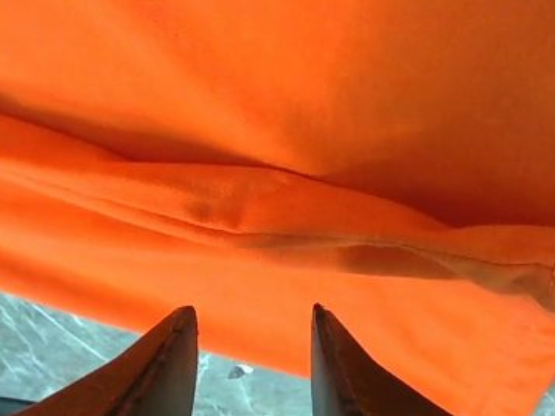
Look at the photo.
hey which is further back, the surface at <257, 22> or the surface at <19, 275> the surface at <19, 275>
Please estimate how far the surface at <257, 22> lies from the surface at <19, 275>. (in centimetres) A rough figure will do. 15 cm
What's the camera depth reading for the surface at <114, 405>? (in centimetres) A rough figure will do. 9 cm
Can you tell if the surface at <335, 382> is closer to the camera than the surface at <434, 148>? yes
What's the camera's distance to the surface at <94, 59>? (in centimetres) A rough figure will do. 14 cm
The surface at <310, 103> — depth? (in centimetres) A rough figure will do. 13 cm
